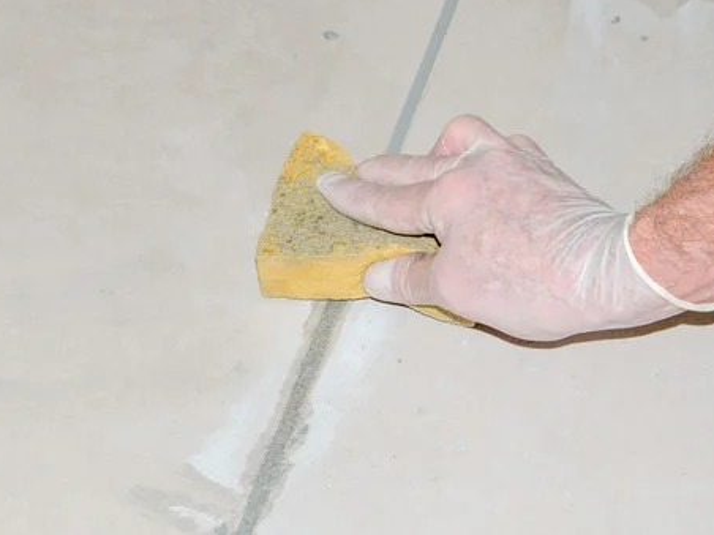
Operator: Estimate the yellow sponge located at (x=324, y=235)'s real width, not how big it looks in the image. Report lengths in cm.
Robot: 7.7 cm.
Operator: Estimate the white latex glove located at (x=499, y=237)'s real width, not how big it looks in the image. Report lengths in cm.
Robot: 8.6 cm.
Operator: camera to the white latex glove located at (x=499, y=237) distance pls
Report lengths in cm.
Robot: 71.1 cm.
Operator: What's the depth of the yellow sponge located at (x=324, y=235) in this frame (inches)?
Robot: 29.9 in.
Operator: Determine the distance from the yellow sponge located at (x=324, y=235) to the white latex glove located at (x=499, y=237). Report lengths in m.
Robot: 0.099 m.
